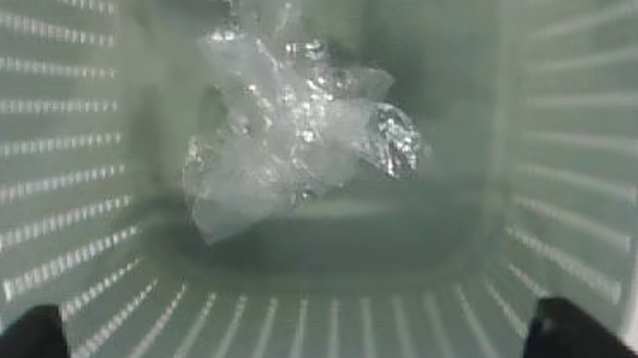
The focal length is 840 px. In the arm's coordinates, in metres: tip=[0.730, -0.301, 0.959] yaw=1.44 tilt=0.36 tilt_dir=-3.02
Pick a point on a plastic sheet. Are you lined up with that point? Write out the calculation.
Plastic sheet: at (288, 129)
Where the gripper would land: (326, 185)
Gap right in the picture ≈ -0.013 m
Gap up in the picture ≈ 0.019 m
Picture right, in the arm's axes = (cos(yaw), sin(yaw)) = (cos(1.44), sin(1.44)) = (0.130, 0.991)
Picture up, in the arm's axes = (-sin(yaw), cos(yaw)) = (-0.991, 0.130)
Move = gap right · picture right + gap up · picture up = -0.013 · (0.130, 0.991) + 0.019 · (-0.991, 0.130) = (-0.021, -0.010) m
Target = tip + move = (0.730, -0.301) + (-0.021, -0.010) = (0.709, -0.311) m
Distance to move = √((-0.021)² + (-0.010)²) = 0.023 m
Lined up (within 0.02 m)? 0.023 ≥ 0.02, so no
